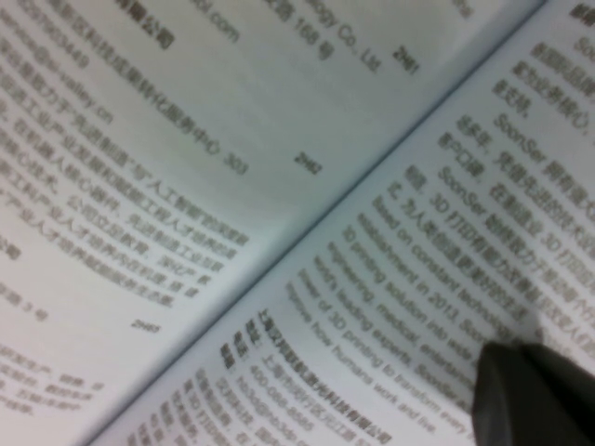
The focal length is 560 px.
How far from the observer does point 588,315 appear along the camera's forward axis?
11.8 centimetres

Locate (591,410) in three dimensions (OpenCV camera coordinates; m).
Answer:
(0.047, 0.028, 0.090)

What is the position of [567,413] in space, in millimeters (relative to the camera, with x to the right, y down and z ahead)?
(43, 28, 90)

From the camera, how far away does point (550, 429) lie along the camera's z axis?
0.08 meters

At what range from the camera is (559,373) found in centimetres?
10.0

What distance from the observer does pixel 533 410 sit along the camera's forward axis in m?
0.09

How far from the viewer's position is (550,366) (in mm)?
103

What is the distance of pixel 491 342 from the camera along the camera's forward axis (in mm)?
125

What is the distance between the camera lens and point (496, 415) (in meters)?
0.10

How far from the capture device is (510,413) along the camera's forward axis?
0.293 feet

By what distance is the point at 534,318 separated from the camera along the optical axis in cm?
12.2
